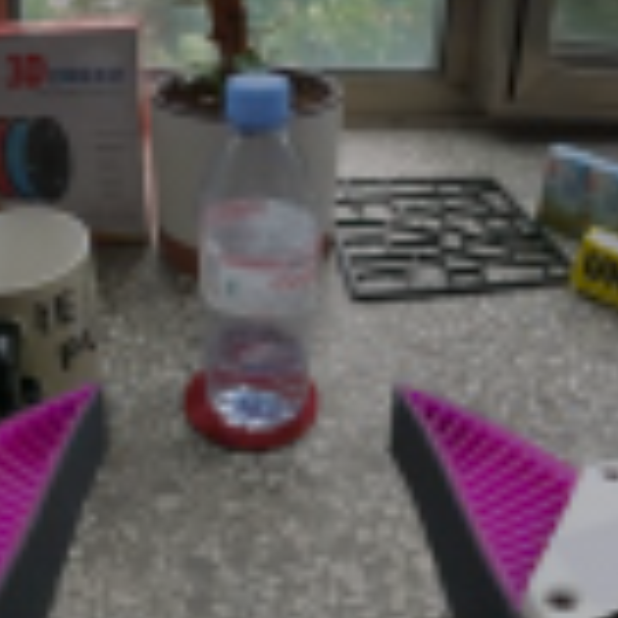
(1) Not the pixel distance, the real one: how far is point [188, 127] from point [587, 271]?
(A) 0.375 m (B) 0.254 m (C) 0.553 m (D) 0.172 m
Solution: A
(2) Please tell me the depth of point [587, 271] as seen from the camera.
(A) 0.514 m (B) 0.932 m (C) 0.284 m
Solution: A
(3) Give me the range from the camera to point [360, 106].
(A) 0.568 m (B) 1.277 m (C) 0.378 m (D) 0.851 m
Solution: D
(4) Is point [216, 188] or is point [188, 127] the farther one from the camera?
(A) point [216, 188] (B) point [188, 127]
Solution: B
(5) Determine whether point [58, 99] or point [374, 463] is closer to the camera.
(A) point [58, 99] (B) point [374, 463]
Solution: B
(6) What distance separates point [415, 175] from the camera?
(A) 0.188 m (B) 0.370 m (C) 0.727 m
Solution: C
